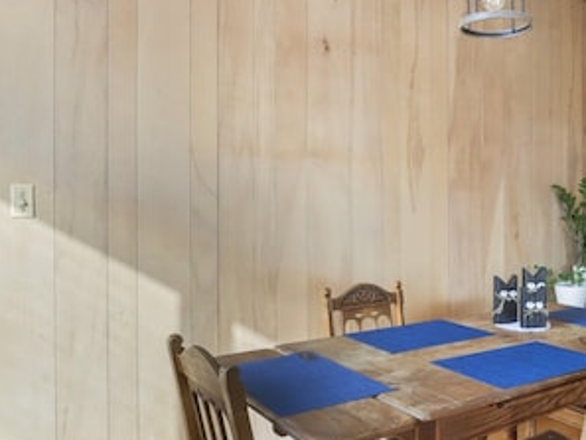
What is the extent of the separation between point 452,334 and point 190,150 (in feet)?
4.34

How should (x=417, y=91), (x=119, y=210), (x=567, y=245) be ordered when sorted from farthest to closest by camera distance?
(x=567, y=245), (x=417, y=91), (x=119, y=210)

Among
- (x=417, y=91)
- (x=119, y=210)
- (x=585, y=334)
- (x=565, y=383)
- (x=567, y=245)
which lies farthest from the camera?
(x=567, y=245)

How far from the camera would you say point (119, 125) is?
250 cm

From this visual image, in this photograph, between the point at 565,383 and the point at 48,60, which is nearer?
the point at 565,383

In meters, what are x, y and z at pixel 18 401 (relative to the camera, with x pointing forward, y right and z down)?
(2.40, -0.97, 0.66)

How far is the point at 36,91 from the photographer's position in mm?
2386

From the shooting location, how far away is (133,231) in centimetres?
253

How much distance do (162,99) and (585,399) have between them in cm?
198

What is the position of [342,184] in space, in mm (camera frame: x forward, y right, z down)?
(2923, 256, -178)

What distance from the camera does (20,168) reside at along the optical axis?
2.38m

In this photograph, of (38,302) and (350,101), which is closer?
(38,302)

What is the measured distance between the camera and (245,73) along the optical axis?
2.70 meters

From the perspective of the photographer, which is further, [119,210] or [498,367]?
[119,210]

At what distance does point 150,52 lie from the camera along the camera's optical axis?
2530mm

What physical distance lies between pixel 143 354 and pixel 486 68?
2.36 meters

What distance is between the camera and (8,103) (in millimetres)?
2352

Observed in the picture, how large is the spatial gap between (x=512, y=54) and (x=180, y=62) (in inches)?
78.5

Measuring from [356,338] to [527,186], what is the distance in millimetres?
1858

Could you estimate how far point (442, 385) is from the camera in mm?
1633

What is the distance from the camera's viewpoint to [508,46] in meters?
3.39

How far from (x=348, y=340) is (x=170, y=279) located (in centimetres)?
82

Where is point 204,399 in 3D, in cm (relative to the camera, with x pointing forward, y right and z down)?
(151, -20, 43)
